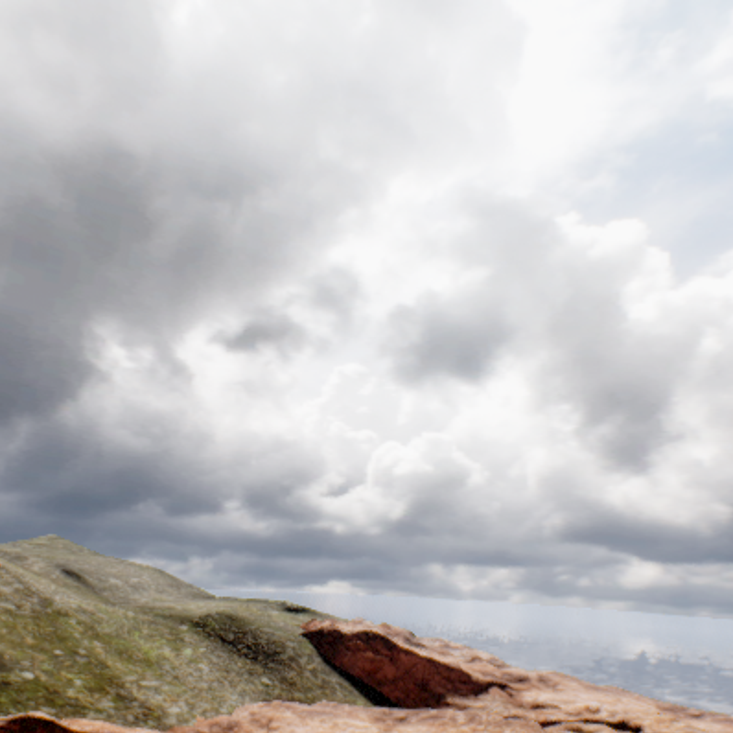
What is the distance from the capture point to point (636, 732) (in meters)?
70.7

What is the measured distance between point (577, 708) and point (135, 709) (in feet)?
182

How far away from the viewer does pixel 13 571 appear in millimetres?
70956

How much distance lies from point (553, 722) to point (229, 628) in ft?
135

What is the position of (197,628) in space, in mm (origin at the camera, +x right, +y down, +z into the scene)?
(-22966, 35613, 74115)

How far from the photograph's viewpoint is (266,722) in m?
54.9

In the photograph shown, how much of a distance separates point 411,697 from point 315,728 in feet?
79.3

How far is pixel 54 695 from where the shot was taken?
47.2 m

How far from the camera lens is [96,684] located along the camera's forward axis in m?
51.6

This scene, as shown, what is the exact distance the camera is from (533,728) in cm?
6179

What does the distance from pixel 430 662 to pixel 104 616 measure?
43561 mm

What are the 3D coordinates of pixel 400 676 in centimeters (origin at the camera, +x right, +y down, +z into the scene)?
(382, 4164, 7692)

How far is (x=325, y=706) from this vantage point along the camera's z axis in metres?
62.5

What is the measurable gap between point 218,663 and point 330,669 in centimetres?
1685

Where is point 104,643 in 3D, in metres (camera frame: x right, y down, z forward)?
(-29.94, 31.75, 60.99)

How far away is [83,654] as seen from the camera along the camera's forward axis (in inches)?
2222

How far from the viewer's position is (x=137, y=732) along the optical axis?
43.8 m

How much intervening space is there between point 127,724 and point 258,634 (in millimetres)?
29619
